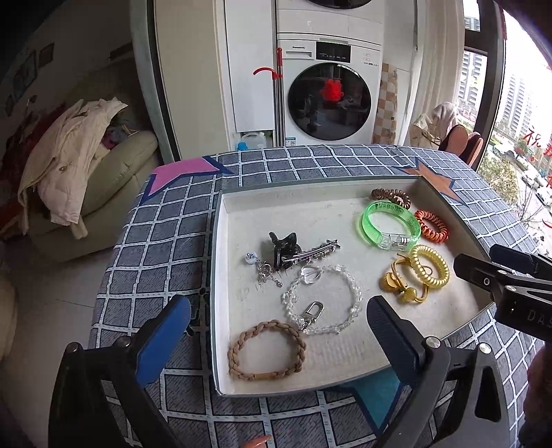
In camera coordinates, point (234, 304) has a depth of 7.0 in.
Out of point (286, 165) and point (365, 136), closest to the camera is point (286, 165).
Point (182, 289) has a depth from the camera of 7.6 in.
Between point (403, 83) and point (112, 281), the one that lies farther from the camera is point (403, 83).
